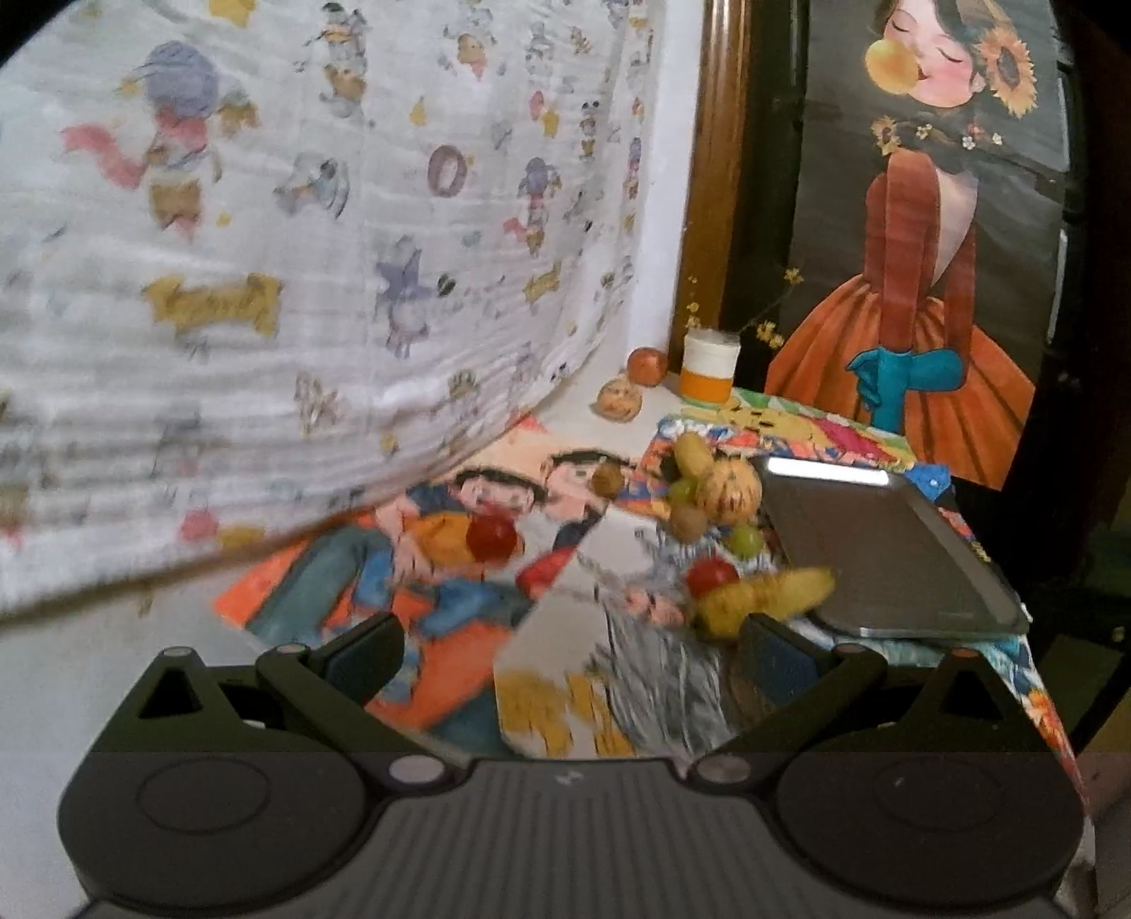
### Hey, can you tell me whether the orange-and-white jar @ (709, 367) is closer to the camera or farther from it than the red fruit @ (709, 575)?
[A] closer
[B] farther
B

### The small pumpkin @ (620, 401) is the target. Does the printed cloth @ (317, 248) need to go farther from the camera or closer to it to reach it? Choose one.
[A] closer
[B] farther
B

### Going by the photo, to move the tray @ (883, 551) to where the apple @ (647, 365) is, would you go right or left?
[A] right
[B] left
B

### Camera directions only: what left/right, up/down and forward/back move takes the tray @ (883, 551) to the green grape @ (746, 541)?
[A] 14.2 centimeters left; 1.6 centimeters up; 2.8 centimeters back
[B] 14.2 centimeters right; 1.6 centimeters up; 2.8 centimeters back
A

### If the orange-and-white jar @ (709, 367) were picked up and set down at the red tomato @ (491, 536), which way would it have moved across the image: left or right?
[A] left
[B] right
A

